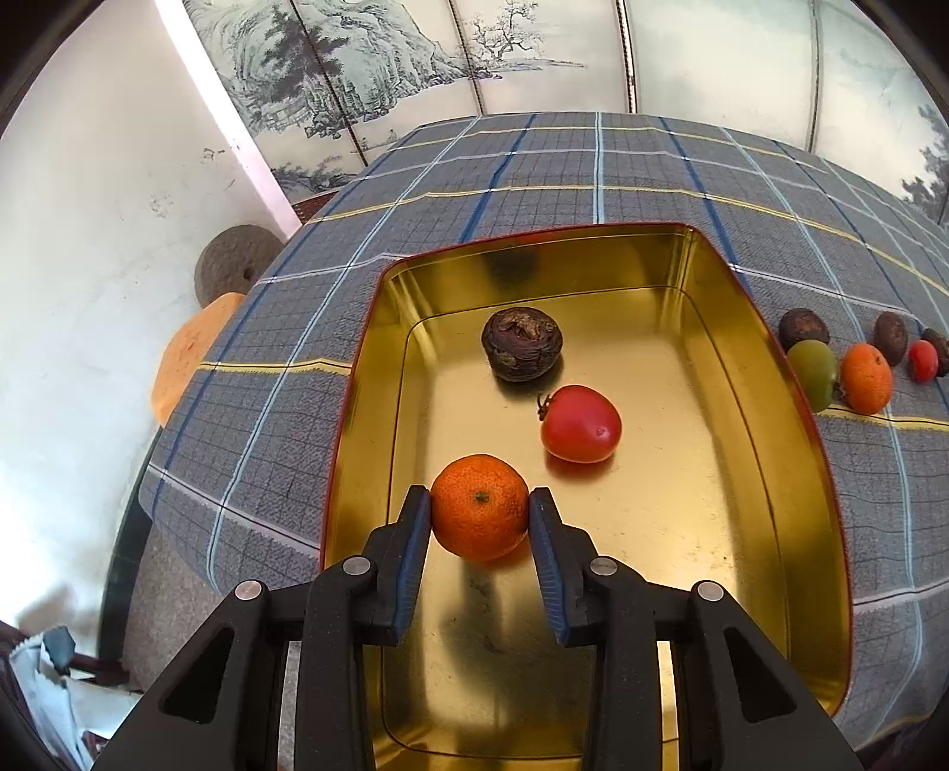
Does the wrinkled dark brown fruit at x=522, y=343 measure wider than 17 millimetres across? yes
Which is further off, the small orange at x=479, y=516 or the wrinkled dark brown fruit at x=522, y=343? the wrinkled dark brown fruit
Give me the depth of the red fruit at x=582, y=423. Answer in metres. 0.136 metres
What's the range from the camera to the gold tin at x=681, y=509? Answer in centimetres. 13.2 centimetres
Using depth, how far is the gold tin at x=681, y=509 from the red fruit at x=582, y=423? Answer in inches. 2.4 inches
